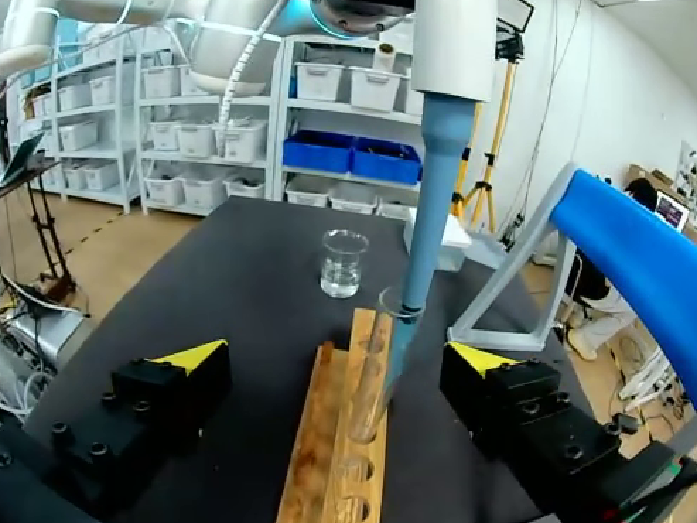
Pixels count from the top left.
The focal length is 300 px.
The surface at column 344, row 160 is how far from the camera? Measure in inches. 67.2 in
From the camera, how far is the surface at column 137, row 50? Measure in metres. 1.350 m
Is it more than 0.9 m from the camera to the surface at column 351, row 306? no
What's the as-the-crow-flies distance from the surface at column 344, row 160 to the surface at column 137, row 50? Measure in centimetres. 181.4 cm
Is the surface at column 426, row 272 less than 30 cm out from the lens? yes
